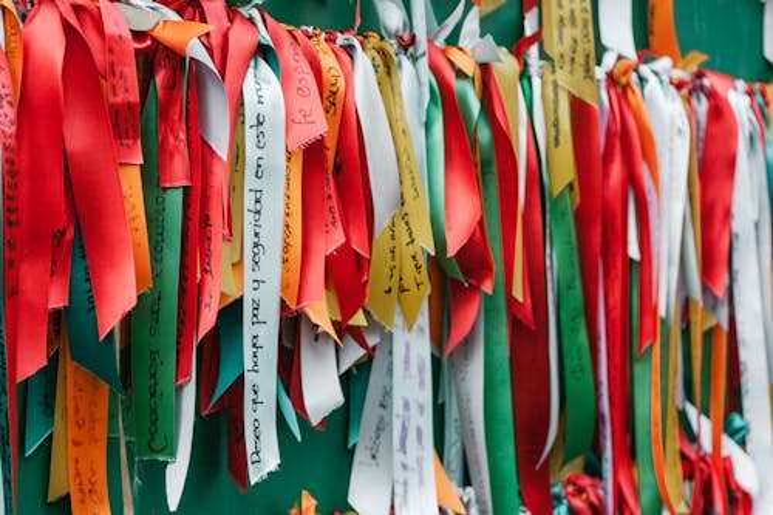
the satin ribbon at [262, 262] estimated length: 1.0 ft.
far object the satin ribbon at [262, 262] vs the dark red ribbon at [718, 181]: The dark red ribbon.
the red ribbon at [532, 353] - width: 0.1 ft.
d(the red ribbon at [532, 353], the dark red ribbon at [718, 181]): 0.9 ft.
